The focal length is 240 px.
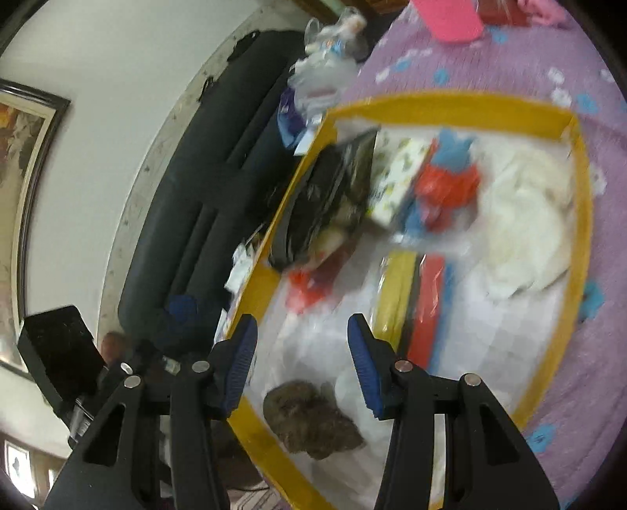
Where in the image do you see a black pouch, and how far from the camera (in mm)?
(325, 195), 164 mm

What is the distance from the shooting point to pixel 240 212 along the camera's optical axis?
3.099ft

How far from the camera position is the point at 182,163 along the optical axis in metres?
0.909

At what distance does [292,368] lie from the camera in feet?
0.626

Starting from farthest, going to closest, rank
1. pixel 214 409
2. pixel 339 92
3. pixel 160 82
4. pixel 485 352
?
pixel 160 82 → pixel 339 92 → pixel 485 352 → pixel 214 409

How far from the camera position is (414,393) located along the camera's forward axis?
0.062 m

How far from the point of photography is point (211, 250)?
0.978m

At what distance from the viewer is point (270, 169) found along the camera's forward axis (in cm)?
94.3

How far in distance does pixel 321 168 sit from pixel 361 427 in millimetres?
189

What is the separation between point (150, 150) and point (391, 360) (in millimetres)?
1285

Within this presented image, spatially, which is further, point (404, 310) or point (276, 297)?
point (276, 297)

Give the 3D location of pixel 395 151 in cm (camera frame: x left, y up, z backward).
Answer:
(-6.6, 7.4, -15.0)

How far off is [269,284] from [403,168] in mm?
160

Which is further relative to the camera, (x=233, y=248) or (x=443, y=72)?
(x=233, y=248)

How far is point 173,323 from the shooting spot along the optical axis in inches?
7.40

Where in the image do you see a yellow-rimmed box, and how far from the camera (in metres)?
[450,110], 0.126 metres

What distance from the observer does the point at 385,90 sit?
0.205 metres

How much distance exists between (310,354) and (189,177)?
37.94 inches

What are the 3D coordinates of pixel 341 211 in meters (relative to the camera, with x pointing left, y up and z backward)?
(-0.029, 0.032, -0.166)
